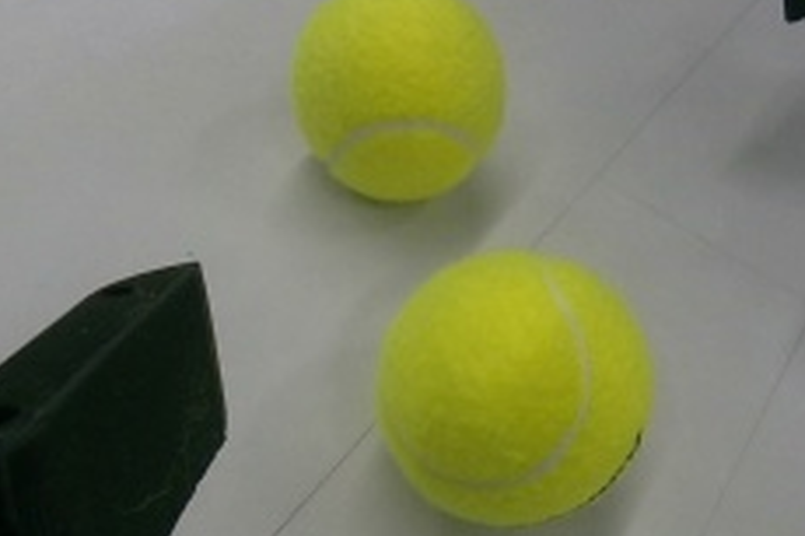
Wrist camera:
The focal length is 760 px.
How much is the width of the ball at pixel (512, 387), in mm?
63 mm, roughly.

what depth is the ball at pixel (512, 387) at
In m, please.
Maybe 0.156 m.

